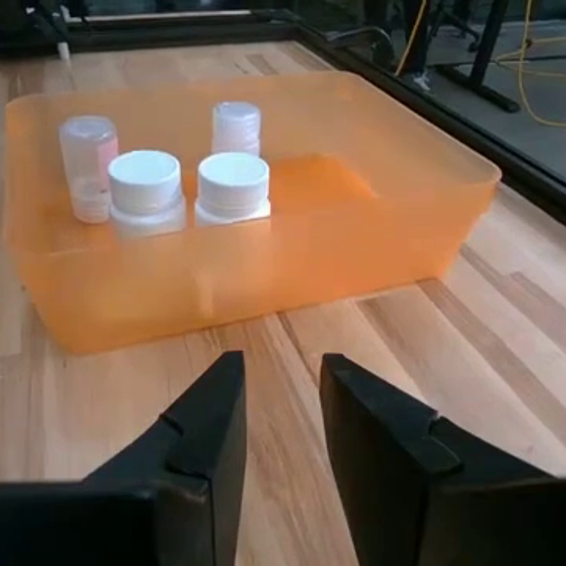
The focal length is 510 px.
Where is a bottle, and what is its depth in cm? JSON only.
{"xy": [87, 134], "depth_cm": 29.8}
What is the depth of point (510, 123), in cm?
262.6
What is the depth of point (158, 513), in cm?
3.7
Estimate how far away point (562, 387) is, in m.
0.245
